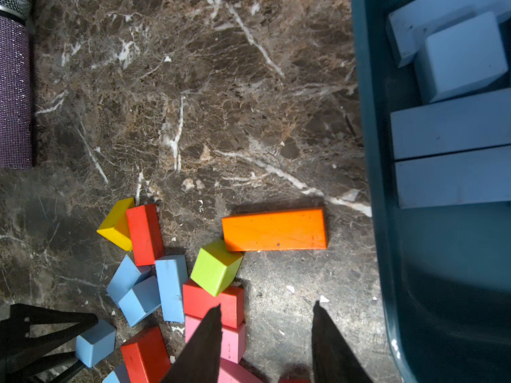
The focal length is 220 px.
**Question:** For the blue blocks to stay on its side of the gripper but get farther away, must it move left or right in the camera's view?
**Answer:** right

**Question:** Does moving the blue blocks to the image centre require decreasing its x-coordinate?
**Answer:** yes

